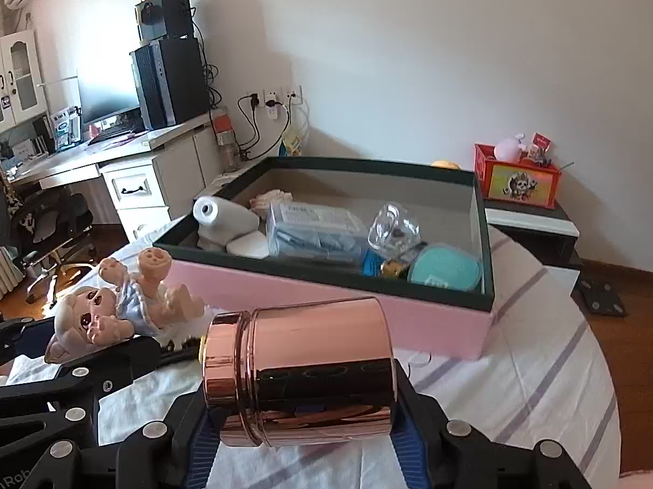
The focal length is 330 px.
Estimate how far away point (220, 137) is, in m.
1.331
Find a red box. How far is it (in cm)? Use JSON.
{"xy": [524, 182], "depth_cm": 99.9}
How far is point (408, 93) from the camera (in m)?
1.132
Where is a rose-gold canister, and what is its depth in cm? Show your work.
Pixel: (296, 374)
Endpoints: (203, 385), (394, 365)
Apparent span = sqrt((394 - 203)^2 + (385 - 365)^2) = 192 px
Actual span: about 5.3 cm
Depth = focal length * actual span / apparent span = 330 * 5.3 / 192 = 9.1 cm
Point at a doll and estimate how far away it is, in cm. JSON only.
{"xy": [92, 318], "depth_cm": 13.0}
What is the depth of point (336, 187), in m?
0.428
